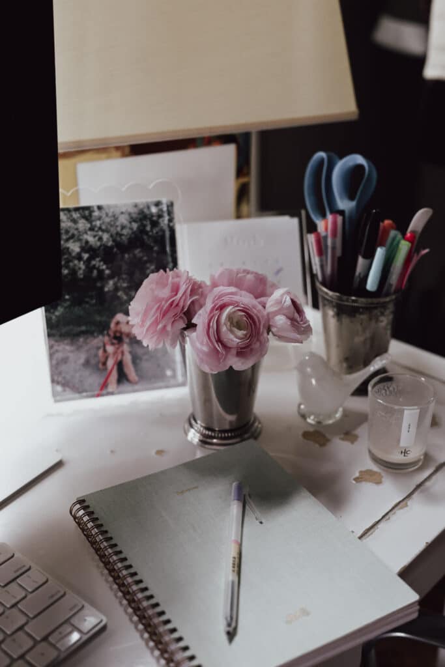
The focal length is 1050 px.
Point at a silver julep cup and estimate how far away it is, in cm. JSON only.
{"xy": [221, 405], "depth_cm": 90.1}
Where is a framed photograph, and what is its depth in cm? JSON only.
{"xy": [106, 299], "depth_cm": 97.8}
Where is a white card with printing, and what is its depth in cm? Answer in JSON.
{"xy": [166, 181], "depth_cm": 104.1}
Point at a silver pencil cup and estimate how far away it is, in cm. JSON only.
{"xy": [356, 329], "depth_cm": 97.4}
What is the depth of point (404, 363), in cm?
105.0
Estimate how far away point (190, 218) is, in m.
1.07
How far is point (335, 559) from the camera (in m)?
0.78
